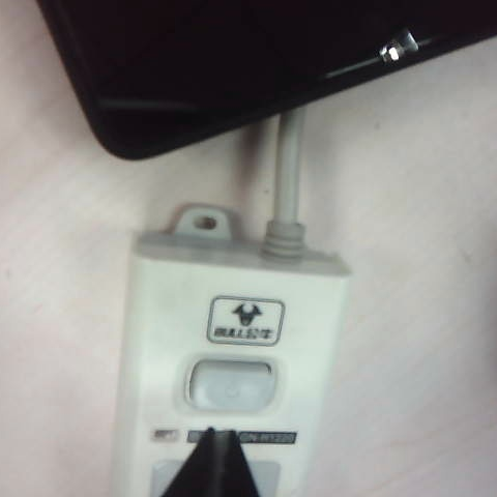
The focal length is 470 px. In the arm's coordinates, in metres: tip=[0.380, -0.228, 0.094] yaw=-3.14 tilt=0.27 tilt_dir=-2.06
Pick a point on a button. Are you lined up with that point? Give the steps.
Button: at (231, 381)
Spot straight below the gripper: (217, 371)
Gap right in the image ≈ 0.003 m
Gap up in the image ≈ -0.003 m
Image right, in the arm's axes = (cos(yaw), sin(yaw)) = (cos(-3.14), sin(-3.14)) = (-1.000, -0.002)
Image up, in the arm's axes = (-sin(yaw), cos(yaw)) = (0.002, -1.000)
Move = gap right × image right + gap up × image up = 0.003 × (-1.000, -0.002) + (-0.003) × (0.002, -1.000) = (-0.003, 0.003) m
Goal = tip + move = (0.380, -0.228) + (-0.003, 0.003) = (0.377, -0.225) m
Length of the move = √((-0.003)² + 0.003²) = 0.004 m
Lined up (within 0.02 m)? 0.004 < 0.02, so yes
